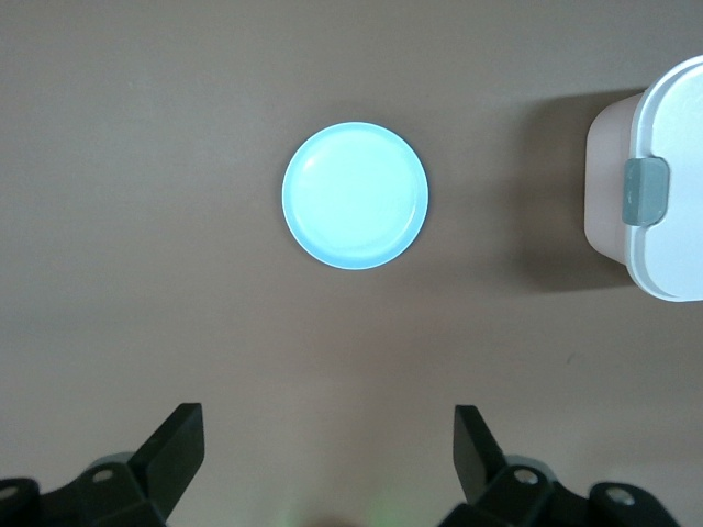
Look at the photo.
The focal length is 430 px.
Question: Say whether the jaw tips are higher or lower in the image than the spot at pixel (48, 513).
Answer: higher

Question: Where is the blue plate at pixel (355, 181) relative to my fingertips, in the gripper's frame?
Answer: 1.0cm to the right; 13.9cm up; 39.8cm forward

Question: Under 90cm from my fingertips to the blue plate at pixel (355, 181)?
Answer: yes

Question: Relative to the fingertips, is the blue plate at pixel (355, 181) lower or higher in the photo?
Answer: higher

